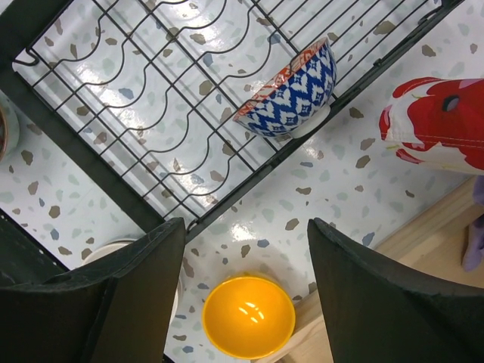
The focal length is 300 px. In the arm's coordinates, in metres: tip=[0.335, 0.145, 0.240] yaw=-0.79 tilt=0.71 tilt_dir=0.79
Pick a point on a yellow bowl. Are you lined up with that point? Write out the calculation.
Yellow bowl: pixel (247, 314)
Going straight down, the gripper lands at: (248, 170)
Gap right in the image ≈ -0.001 m
Gap up in the image ≈ -0.187 m
Image right, in the arm's axes = (cos(yaw), sin(yaw)) = (cos(-0.79), sin(-0.79)) = (0.704, -0.710)
Image up, in the arm's axes = (-sin(yaw), cos(yaw)) = (0.710, 0.704)
Move = gap right · image right + gap up · image up = -0.001 · (0.704, -0.710) + (-0.187) · (0.710, 0.704) = (-0.133, -0.131) m
New position = tip + move = (0.335, 0.145) + (-0.133, -0.131) = (0.202, 0.014) m
Length of the move = √((-0.133)² + (-0.131)²) = 0.187 m
Lined up (within 0.02 m)? 0.187 ≥ 0.02, so no
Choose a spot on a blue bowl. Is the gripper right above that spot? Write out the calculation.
Blue bowl: pixel (281, 109)
Going straight down, the gripper lands at: (248, 170)
Gap right in the image ≈ 0.029 m
Gap up in the image ≈ 0.065 m
Image right, in the arm's axes = (cos(yaw), sin(yaw)) = (cos(-0.79), sin(-0.79)) = (0.704, -0.710)
Image up, in the arm's axes = (-sin(yaw), cos(yaw)) = (0.710, 0.704)
Move = gap right · image right + gap up · image up = 0.029 · (0.704, -0.710) + 0.065 · (0.710, 0.704) = (0.067, 0.025) m
New position = tip + move = (0.335, 0.145) + (0.067, 0.025) = (0.402, 0.170) m
Length of the move = √(0.067² + 0.025²) = 0.072 m
Lined up (within 0.02 m)? 0.072 ≥ 0.02, so no
